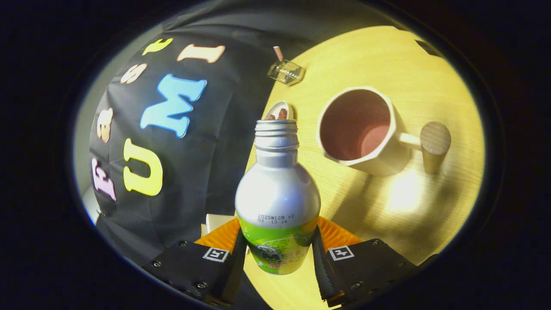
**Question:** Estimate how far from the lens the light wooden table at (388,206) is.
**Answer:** approx. 147mm

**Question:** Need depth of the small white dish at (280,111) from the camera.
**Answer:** approx. 451mm

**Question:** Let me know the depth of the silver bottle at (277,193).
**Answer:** approx. 80mm

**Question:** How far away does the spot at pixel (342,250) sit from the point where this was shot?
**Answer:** approx. 66mm

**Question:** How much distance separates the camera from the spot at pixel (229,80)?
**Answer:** approx. 572mm

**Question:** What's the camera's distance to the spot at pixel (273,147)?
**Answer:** approx. 80mm

